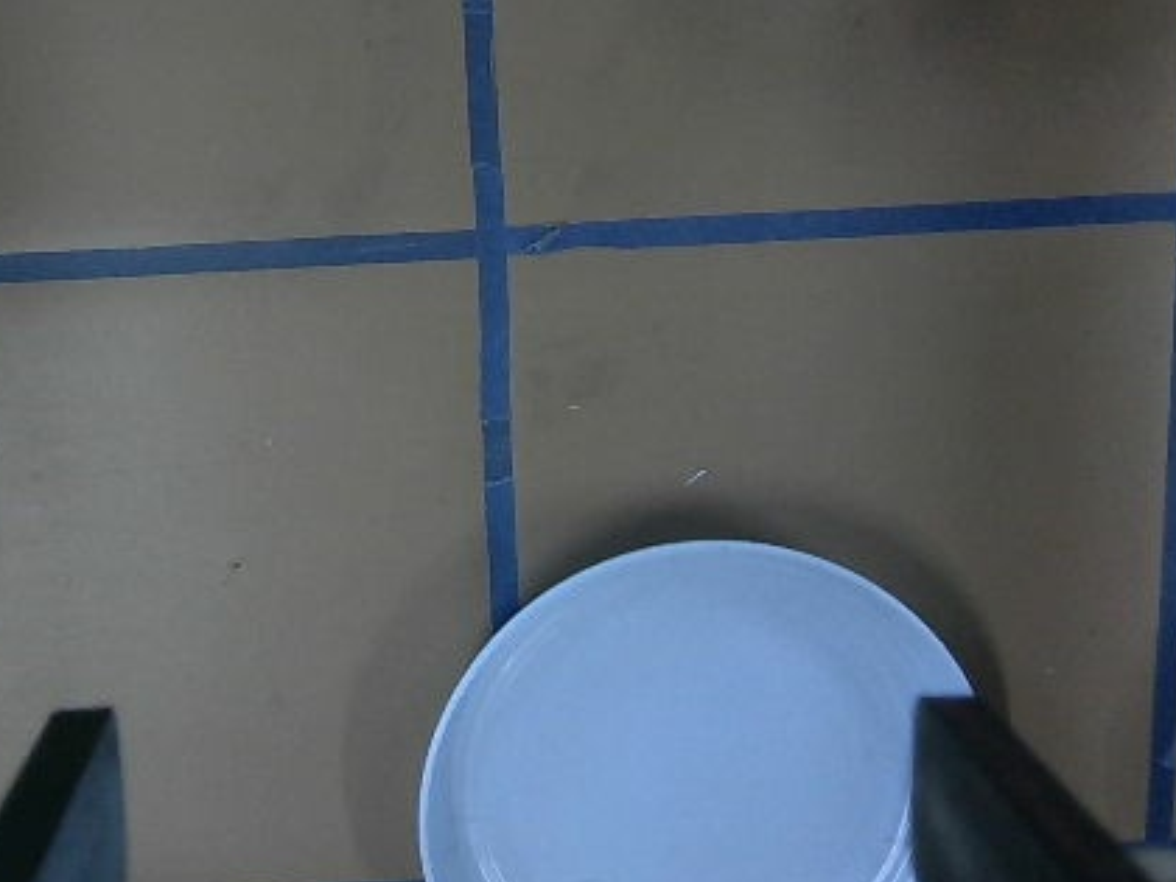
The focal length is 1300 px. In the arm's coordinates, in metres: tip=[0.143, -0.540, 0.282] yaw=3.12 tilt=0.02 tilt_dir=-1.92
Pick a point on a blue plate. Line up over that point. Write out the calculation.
Blue plate: at (670, 754)
Where the gripper would land: (444, 355)
Offset right in the picture ≈ 0.077 m
Offset up in the picture ≈ -0.148 m
Picture right, in the arm's axes = (cos(yaw), sin(yaw)) = (cos(3.12), sin(3.12)) = (-1.000, 0.022)
Picture up, in the arm's axes = (-sin(yaw), cos(yaw)) = (-0.022, -1.000)
Move = offset right · picture right + offset up · picture up = 0.077 · (-1.000, 0.022) + (-0.148) · (-0.022, -1.000) = (-0.074, 0.150) m
Goal = tip + move = (0.143, -0.540) + (-0.074, 0.150) = (0.069, -0.390) m
Distance to move = √((-0.074)² + 0.150²) = 0.167 m
Lined up to begin with (within 0.02 m)? 0.167 ≥ 0.02, so no
